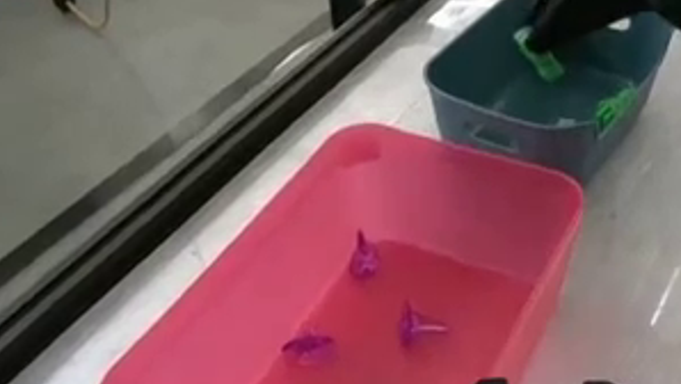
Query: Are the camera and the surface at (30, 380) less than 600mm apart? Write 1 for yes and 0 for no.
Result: 1
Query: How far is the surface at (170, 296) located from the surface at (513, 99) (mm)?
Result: 241mm.
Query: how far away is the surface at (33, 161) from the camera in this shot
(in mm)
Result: 2032mm.
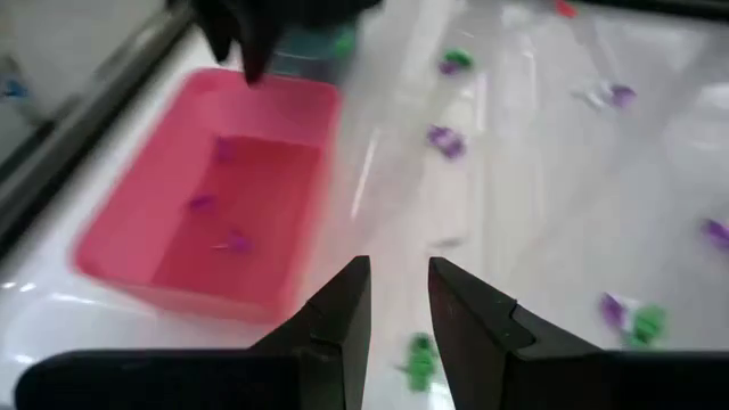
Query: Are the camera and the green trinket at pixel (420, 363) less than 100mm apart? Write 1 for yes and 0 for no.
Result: 0
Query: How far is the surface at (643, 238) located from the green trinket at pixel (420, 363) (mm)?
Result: 222mm.
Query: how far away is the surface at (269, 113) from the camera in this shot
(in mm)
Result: 320mm.
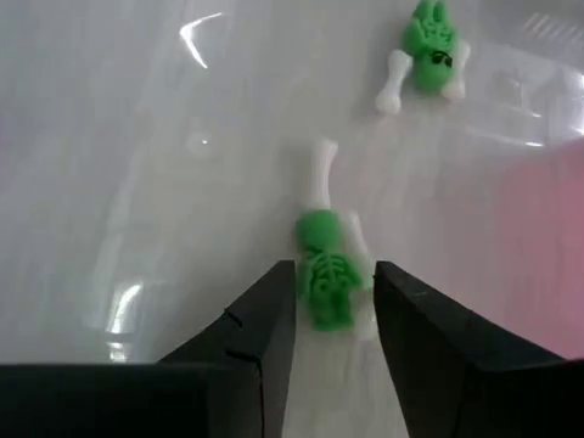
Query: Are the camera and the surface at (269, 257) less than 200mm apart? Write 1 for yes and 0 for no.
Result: 1
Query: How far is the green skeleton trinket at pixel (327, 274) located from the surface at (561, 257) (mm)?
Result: 93mm.
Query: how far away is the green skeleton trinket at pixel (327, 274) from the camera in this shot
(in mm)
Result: 111mm.
